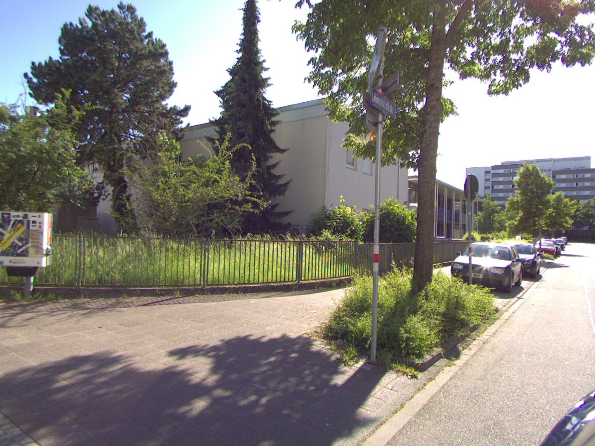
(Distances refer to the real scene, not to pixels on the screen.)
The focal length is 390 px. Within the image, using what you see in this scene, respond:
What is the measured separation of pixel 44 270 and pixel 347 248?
9.65 m

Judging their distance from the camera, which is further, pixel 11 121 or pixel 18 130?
pixel 18 130

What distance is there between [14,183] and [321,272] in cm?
954

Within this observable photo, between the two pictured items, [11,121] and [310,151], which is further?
[310,151]

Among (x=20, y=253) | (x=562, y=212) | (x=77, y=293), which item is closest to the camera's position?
(x=20, y=253)

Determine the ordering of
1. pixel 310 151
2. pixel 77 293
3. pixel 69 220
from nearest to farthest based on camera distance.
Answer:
pixel 77 293 < pixel 310 151 < pixel 69 220

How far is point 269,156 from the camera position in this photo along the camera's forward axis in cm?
1883

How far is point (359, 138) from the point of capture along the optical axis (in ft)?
32.3

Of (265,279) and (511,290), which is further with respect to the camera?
(511,290)

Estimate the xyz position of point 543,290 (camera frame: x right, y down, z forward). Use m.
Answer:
(7.95, 2.10, 13.43)

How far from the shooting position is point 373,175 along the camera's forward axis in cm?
2515

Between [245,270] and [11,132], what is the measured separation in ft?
32.3

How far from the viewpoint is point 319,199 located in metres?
20.5

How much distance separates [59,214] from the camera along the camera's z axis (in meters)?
27.6

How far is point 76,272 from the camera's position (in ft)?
25.4

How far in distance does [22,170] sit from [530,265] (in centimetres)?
1938

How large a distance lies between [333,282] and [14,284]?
7616 millimetres

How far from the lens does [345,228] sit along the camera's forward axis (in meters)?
17.7

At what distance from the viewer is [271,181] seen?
18596 mm

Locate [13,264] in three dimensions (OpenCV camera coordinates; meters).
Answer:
(-5.50, 0.77, 7.13)

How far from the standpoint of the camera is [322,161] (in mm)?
20484

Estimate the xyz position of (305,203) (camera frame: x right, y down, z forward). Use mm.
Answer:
(392, -1018, 21030)

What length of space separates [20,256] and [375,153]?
7751 mm
